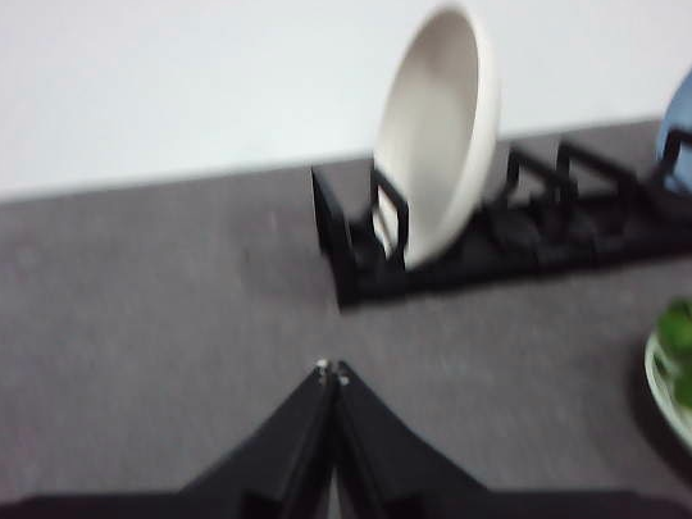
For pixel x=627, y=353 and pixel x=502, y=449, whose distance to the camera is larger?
pixel x=627, y=353

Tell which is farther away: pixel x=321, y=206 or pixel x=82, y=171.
pixel x=82, y=171

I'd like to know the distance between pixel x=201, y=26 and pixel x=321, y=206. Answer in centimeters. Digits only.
36.1

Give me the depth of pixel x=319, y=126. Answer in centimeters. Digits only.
77.5

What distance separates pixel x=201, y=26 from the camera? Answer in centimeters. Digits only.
70.0

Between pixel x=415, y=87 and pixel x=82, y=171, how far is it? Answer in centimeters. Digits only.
46.5

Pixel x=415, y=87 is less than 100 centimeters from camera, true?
yep

